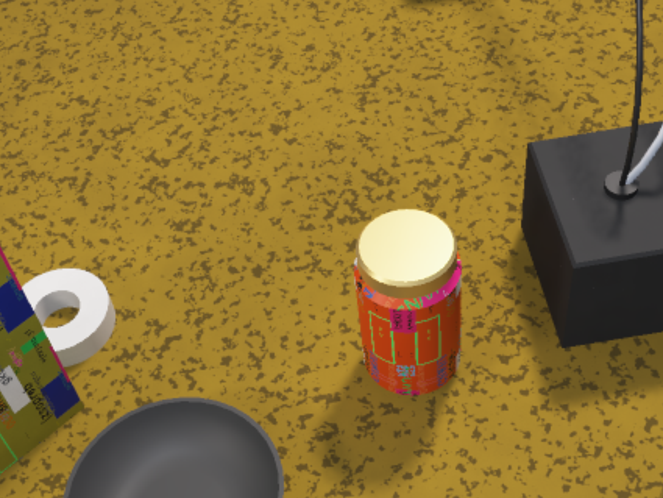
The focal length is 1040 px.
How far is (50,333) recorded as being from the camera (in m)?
0.685

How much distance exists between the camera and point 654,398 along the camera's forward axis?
634 millimetres

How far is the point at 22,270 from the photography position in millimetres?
748

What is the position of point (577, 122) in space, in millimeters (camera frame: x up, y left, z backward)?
(95, -186, -794)

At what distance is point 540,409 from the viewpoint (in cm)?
63.6

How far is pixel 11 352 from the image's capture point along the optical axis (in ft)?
1.940

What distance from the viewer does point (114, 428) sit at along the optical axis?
2.049 feet

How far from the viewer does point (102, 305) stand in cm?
69.6

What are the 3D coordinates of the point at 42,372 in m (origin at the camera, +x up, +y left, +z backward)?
(-0.074, 0.173, -0.620)

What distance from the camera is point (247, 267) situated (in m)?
0.731

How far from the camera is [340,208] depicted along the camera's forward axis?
0.759 metres

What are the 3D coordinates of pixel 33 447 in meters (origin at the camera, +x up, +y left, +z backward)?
(-0.125, 0.188, -0.649)

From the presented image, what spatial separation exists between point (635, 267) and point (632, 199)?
45 millimetres
